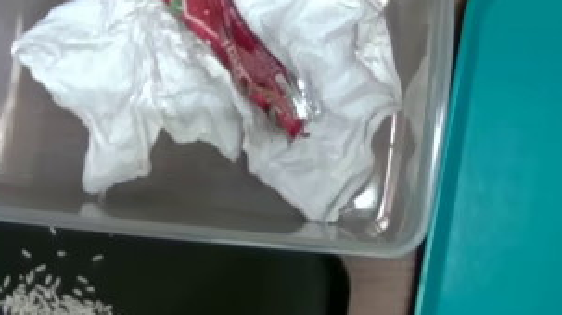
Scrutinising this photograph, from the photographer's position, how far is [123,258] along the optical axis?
15.90 inches

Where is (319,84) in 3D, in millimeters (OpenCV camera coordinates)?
(26, -47, 386)

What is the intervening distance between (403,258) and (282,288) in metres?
0.082

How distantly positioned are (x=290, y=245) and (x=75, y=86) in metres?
0.178

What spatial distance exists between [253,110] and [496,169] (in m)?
0.166

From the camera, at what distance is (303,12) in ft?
1.247

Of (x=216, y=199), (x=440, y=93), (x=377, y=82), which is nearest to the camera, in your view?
(x=440, y=93)

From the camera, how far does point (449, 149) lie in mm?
392

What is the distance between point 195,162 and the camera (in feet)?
1.328

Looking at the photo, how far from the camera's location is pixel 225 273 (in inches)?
15.71

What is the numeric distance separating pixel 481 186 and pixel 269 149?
0.143 m

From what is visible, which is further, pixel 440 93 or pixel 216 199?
pixel 216 199

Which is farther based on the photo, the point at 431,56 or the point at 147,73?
the point at 147,73

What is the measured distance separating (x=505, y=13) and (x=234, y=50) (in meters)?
0.188

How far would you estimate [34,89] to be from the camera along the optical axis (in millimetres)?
416

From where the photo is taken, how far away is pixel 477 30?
0.400 m

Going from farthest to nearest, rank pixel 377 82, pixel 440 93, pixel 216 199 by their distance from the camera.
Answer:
pixel 216 199
pixel 377 82
pixel 440 93

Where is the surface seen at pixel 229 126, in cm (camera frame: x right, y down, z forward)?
(-3.2, -1.9, 38.8)

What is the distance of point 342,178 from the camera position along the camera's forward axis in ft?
1.268

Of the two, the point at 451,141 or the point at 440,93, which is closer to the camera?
the point at 440,93

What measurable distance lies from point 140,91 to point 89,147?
0.048 meters

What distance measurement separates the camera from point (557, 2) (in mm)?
398

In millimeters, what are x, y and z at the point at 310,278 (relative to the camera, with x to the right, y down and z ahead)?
(20, 80, 396)
